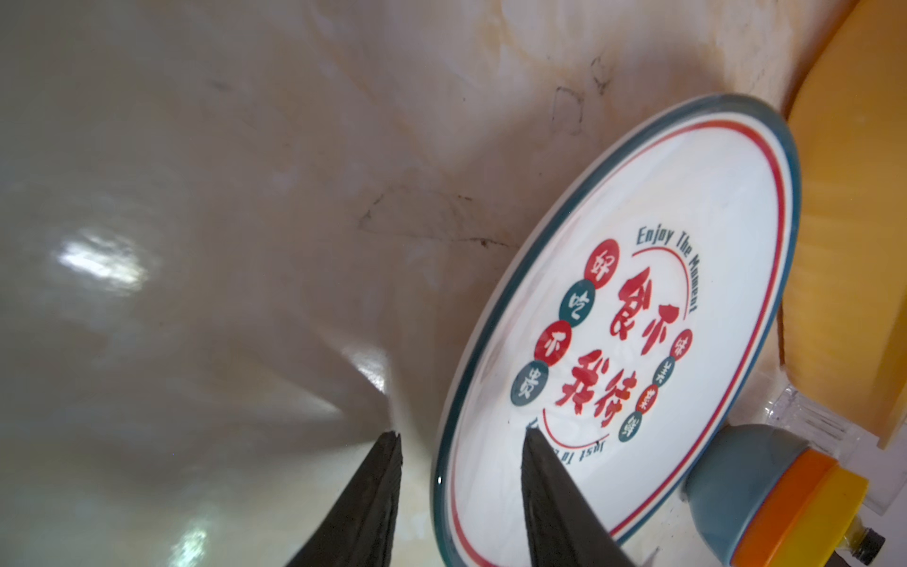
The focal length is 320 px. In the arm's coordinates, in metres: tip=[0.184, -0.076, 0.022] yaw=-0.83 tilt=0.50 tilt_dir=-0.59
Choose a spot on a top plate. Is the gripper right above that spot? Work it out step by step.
Top plate: pixel (615, 343)
Where the gripper would land: (454, 454)
Offset right in the picture ≈ 0.085 m
Offset up in the picture ≈ 0.005 m
Picture right, in the arm's axes = (cos(yaw), sin(yaw)) = (cos(-0.83), sin(-0.83)) = (0.675, -0.738)
Picture up, in the arm's axes = (-sin(yaw), cos(yaw)) = (0.738, 0.675)
Move = offset right × picture right + offset up × picture up = 0.085 × (0.675, -0.738) + 0.005 × (0.738, 0.675) = (0.061, -0.059) m
New position = tip + move = (0.184, -0.076) + (0.061, -0.059) = (0.245, -0.135) m
Distance to move = √(0.061² + (-0.059)²) = 0.085 m
Lined up (within 0.02 m)? 0.085 ≥ 0.02, so no
